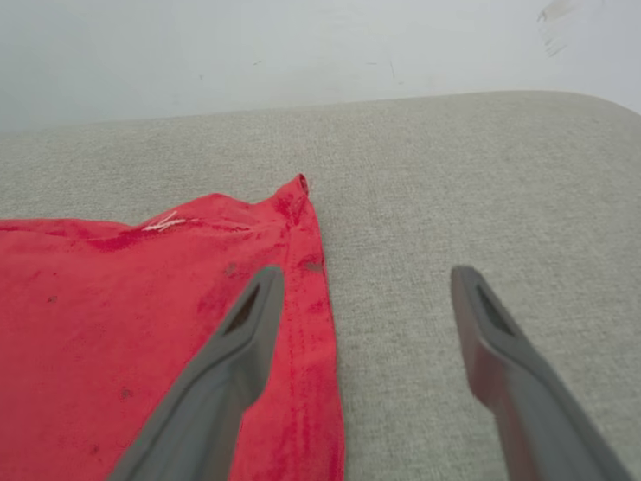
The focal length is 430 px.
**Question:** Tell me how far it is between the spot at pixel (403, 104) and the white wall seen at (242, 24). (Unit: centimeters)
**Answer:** 24.6 cm

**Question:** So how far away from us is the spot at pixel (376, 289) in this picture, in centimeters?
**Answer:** 18.6 cm

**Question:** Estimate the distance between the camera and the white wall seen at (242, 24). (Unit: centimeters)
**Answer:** 49.6 cm

